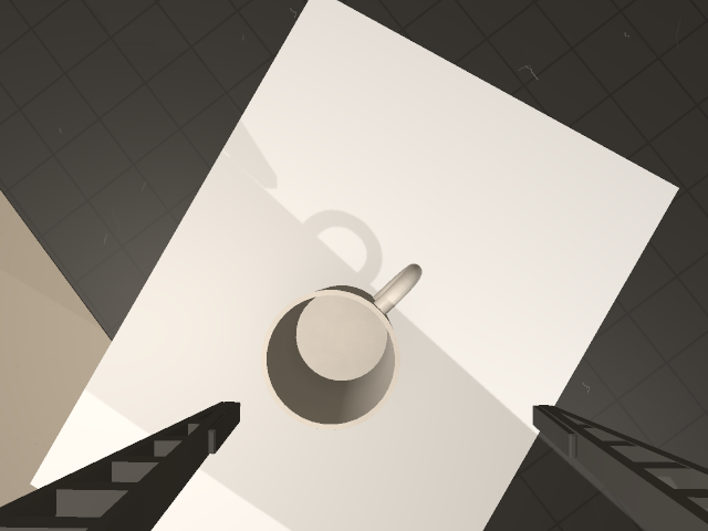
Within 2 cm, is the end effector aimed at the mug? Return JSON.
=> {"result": false}
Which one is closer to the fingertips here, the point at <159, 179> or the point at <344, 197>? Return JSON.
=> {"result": "point at <344, 197>"}
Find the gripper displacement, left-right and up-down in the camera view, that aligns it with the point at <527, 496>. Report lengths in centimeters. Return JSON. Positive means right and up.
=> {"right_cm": 11.9, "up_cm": -12.4}
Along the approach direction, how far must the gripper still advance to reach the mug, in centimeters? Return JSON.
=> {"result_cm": 18.7}
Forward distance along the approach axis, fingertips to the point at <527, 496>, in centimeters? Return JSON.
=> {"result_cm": 18.7}
